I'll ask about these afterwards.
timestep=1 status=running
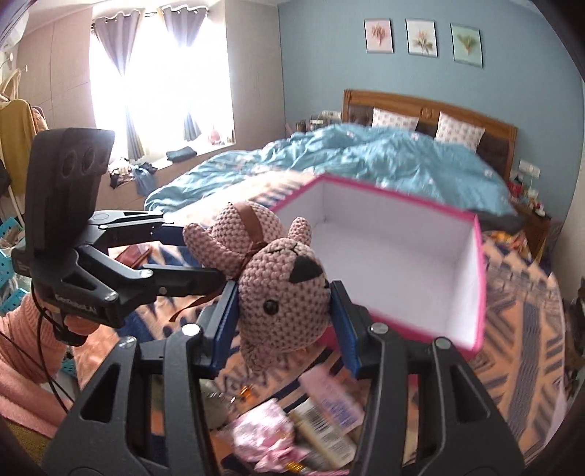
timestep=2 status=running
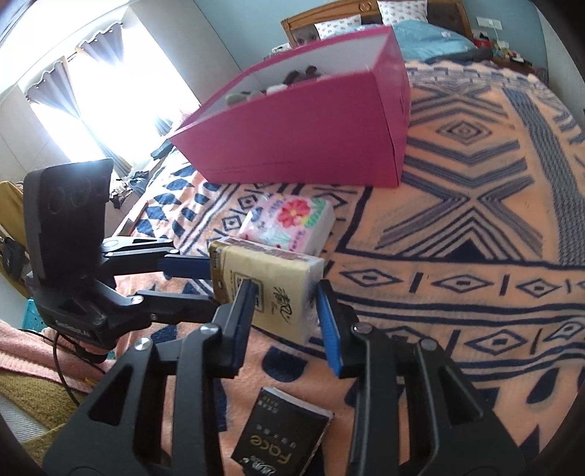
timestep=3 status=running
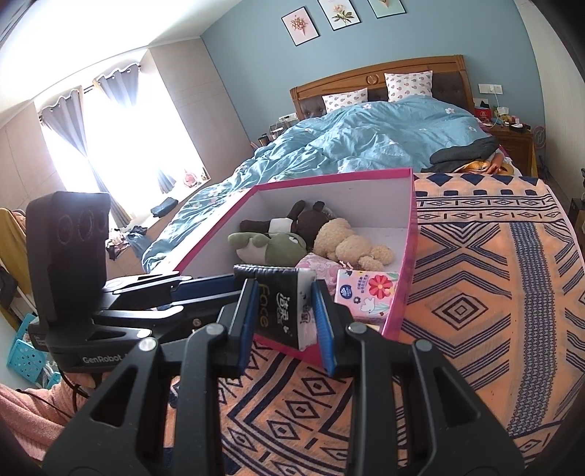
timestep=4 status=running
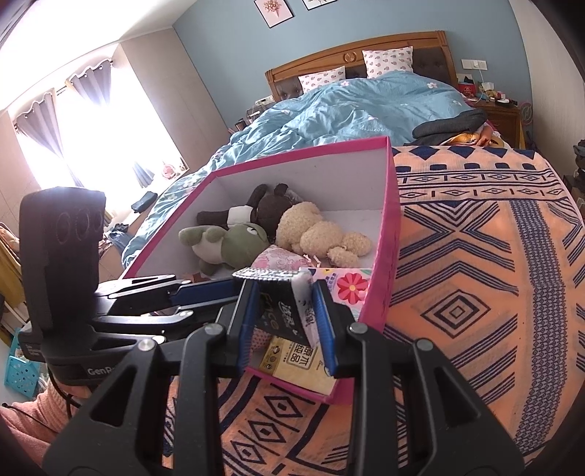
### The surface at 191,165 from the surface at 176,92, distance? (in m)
Approximately 0.95 m.

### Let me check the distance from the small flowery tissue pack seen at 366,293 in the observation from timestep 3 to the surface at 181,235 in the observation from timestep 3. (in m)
Approximately 0.95 m.

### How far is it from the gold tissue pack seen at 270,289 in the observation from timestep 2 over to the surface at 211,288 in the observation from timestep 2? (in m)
Approximately 0.12 m.

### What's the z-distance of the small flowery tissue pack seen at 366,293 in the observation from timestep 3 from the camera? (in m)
Approximately 0.22 m.

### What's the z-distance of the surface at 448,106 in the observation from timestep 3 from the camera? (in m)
Approximately 1.01 m.

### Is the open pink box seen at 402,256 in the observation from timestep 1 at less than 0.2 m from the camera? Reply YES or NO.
NO.

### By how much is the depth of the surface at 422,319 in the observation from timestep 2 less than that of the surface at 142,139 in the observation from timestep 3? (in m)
1.94 m.

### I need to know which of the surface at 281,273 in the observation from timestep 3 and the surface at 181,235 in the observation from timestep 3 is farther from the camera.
The surface at 181,235 in the observation from timestep 3.

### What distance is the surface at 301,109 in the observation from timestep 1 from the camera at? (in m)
Approximately 2.56 m.

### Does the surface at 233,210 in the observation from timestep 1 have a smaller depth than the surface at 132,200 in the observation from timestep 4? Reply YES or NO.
YES.

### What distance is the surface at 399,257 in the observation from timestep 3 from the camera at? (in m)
Approximately 0.28 m.

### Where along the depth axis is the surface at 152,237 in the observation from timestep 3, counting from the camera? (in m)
Approximately 2.03 m.

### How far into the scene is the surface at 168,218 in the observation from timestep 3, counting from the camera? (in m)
Approximately 2.19 m.

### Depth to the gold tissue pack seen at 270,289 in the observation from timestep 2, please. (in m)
Approximately 0.12 m.

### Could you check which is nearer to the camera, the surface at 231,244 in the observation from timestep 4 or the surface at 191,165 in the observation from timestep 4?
The surface at 231,244 in the observation from timestep 4.

